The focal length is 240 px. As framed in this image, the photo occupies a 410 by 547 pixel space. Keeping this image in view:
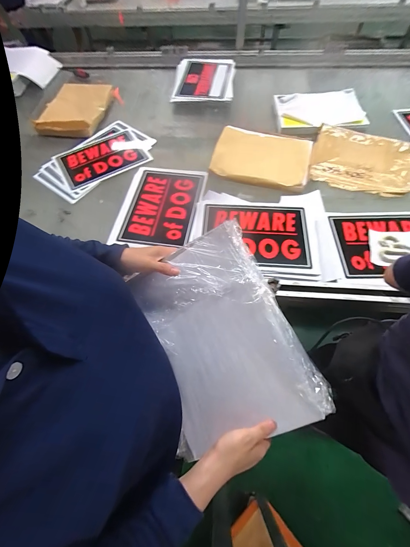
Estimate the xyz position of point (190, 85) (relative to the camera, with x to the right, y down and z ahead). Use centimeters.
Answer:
(-7.6, -94.7, 122.0)

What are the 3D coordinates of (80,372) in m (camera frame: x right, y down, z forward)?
(-0.114, 0.091, 0.221)

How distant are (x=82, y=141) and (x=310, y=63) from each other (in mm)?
1263

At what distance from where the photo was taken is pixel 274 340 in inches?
15.63

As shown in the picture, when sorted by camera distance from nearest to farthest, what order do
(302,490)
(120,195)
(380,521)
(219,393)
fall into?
(219,393)
(120,195)
(380,521)
(302,490)

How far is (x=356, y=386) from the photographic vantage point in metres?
0.48

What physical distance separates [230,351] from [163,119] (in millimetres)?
1151

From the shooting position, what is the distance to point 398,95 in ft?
4.23

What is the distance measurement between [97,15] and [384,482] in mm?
3289

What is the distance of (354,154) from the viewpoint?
94.6 centimetres

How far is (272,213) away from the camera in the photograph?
2.587ft

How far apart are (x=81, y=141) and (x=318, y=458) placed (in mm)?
1915

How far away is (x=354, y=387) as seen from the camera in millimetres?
487

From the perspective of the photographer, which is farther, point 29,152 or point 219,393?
point 29,152

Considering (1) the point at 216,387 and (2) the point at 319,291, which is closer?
(1) the point at 216,387

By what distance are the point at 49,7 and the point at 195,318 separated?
2791mm

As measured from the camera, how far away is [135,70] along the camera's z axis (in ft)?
4.53

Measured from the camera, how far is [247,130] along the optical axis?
1.01 metres

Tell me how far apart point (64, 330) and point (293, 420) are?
36.3 cm

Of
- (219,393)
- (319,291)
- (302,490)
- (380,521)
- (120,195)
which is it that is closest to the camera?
(219,393)

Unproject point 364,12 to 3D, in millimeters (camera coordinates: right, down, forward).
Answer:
(1087, -1778, 1646)

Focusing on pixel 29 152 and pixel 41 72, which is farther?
pixel 41 72

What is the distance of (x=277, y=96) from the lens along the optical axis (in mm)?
1109
